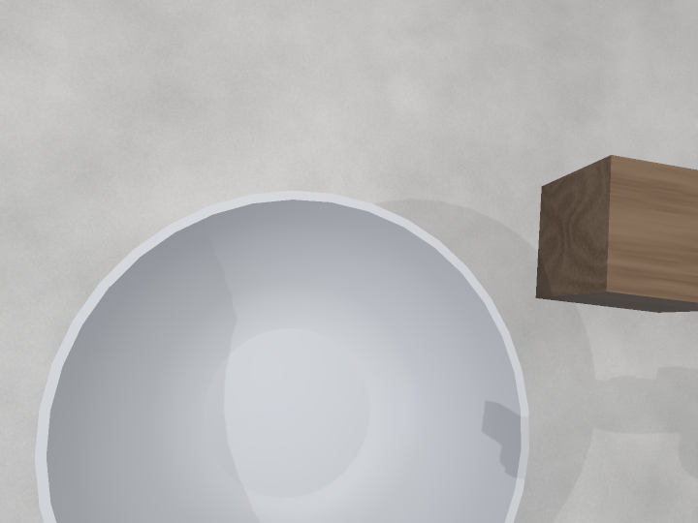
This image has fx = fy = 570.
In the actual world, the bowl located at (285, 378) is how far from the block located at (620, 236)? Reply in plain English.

Somewhere around 136 millimetres.

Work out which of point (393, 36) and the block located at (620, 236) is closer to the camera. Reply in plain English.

The nearer one is the block located at (620, 236).

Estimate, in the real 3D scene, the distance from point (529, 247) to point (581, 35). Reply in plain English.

About 107 millimetres apart.

